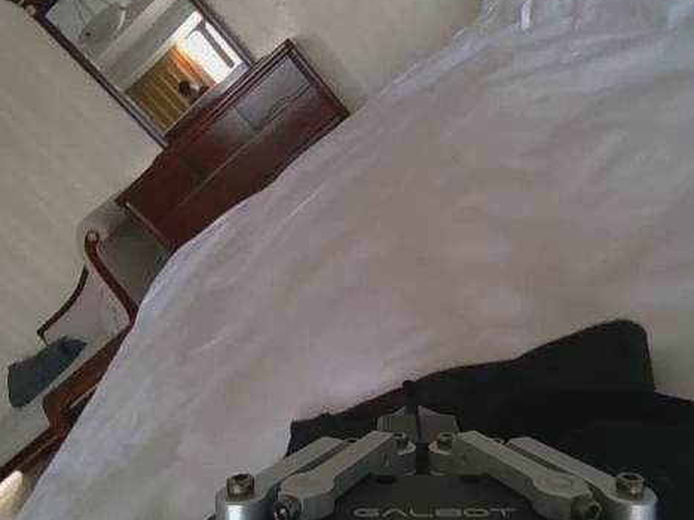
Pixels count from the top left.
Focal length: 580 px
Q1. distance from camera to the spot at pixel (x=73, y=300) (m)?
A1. 3.49 meters

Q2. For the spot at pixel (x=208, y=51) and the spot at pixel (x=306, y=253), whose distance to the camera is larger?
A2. the spot at pixel (x=208, y=51)

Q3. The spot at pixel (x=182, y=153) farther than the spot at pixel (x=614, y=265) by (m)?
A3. 2.55 meters

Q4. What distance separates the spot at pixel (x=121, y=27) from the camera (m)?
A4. 3.04 meters

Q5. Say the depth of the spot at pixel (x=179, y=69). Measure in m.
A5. 3.11 meters

